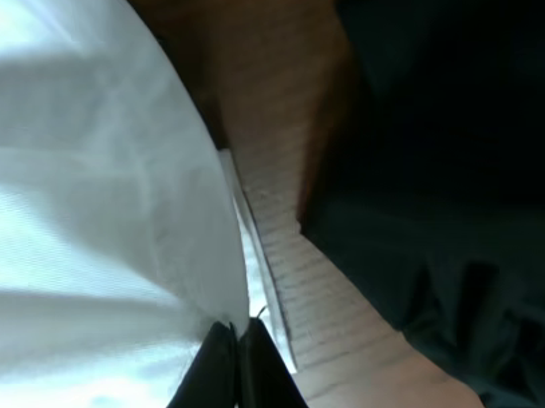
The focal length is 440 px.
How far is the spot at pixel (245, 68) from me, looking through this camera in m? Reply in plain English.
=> Around 0.130 m.
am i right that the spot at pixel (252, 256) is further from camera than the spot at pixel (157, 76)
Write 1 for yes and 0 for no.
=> 1
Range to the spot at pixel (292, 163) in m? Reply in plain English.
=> It's 0.146 m away.
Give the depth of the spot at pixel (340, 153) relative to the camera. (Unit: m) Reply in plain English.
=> The camera is 0.145 m from the spot at pixel (340, 153).
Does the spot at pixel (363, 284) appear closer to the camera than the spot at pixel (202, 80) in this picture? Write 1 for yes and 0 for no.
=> 0
